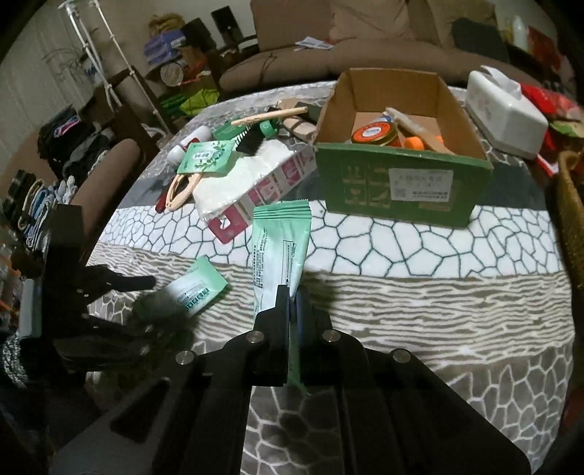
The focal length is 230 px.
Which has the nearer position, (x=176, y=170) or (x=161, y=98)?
(x=176, y=170)

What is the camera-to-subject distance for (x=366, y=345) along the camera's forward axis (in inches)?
6.43

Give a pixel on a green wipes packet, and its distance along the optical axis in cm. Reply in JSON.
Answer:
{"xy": [279, 249], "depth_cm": 13.9}

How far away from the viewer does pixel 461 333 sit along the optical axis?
0.140 meters

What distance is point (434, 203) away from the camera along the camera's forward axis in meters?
0.178

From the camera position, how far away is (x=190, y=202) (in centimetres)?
33.5

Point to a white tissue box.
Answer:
(505, 113)

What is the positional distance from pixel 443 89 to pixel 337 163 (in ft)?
0.834

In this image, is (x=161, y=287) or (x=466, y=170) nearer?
(x=466, y=170)

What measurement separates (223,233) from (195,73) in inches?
61.13

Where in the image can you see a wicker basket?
(569, 219)

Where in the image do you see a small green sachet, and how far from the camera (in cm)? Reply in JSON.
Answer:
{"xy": [206, 155], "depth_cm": 33.9}

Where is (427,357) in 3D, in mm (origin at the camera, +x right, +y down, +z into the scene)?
(112, 100, 140)

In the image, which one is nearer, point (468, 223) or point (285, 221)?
point (285, 221)

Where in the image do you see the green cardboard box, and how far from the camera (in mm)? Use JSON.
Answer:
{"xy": [401, 182], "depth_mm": 175}

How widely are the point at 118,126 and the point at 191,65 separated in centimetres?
97.5

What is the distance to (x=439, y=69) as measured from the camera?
0.602 m

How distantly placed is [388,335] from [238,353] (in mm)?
142

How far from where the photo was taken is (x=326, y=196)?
229 mm

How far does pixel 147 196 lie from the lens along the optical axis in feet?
1.322

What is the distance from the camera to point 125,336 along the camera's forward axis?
0.434 ft

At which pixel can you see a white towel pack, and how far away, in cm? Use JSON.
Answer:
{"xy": [237, 175], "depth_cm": 31.0}

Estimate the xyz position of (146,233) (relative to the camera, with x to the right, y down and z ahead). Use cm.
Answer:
(-24.3, -0.3, 32.9)
